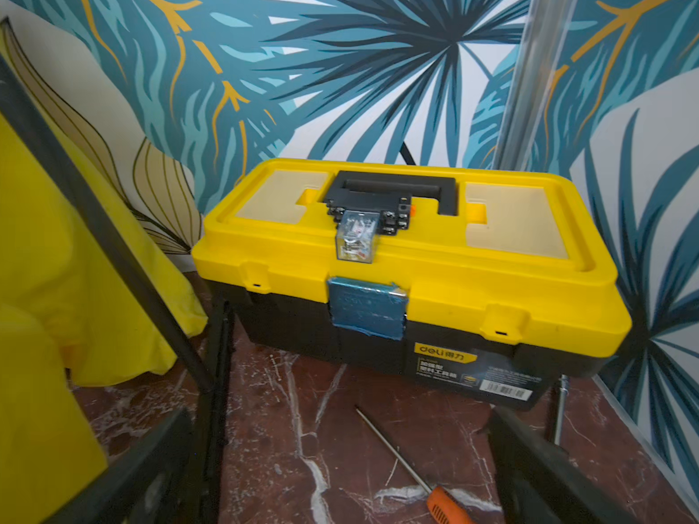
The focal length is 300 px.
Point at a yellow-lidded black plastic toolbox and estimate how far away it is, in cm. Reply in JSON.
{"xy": [426, 276], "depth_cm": 23.0}
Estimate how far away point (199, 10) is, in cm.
34.9
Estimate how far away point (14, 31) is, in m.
0.342
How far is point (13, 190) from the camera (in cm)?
24.4
